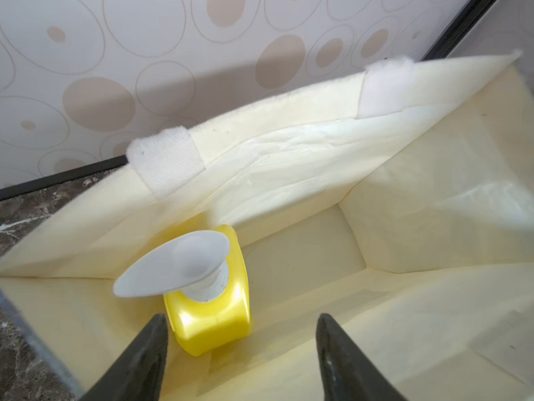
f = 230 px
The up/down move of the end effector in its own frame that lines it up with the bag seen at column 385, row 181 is 2.8 centimeters down.
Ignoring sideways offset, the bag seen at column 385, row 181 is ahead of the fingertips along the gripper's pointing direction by 20.8 centimeters.
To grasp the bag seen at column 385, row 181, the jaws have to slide right.
